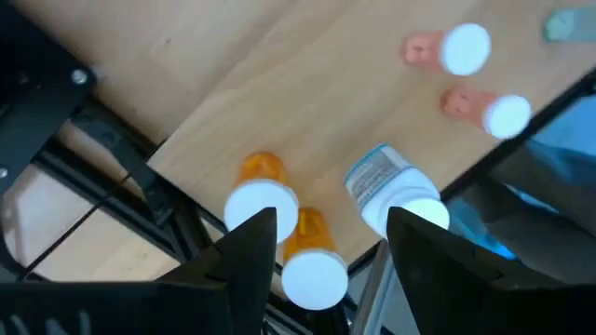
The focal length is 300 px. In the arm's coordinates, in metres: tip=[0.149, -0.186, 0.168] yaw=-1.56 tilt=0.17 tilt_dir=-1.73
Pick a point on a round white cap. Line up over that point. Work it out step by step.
Round white cap: at (467, 41)
Going straight down, the gripper lands at: (286, 132)
Error right in the image ≈ 0.092 m
Error up in the image ≈ 0.063 m
Image right, in the arm's axes = (cos(yaw), sin(yaw)) = (cos(-1.56), sin(-1.56)) = (0.011, -1.000)
Image up, in the arm's axes = (-sin(yaw), cos(yaw)) = (1.000, 0.011)
Move = error right · image right + error up · image up = 0.092 · (0.011, -1.000) + 0.063 · (1.000, 0.011) = (0.064, -0.091) m
Target = tip + move = (0.149, -0.186) + (0.064, -0.091) = (0.213, -0.277) m
Length of the move = √(0.064² + (-0.091)²) = 0.111 m
Already lined up (within 0.02 m)? 0.111 ≥ 0.02, so no
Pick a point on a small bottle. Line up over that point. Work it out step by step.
Small bottle: at (386, 182)
Going straight down, the gripper lands at: (286, 132)
Error right in the image ≈ 0.058 m
Error up in the image ≈ -0.022 m
Image right, in the arm's axes = (cos(yaw), sin(yaw)) = (cos(-1.56), sin(-1.56)) = (0.011, -1.000)
Image up, in the arm's axes = (-sin(yaw), cos(yaw)) = (1.000, 0.011)
Move = error right · image right + error up · image up = 0.058 · (0.011, -1.000) + (-0.022) · (1.000, 0.011) = (-0.021, -0.058) m
Target = tip + move = (0.149, -0.186) + (-0.021, -0.058) = (0.128, -0.244) m
Length of the move = √((-0.021)² + (-0.058)²) = 0.062 m
Already lined up (within 0.02 m)? 0.062 ≥ 0.02, so no
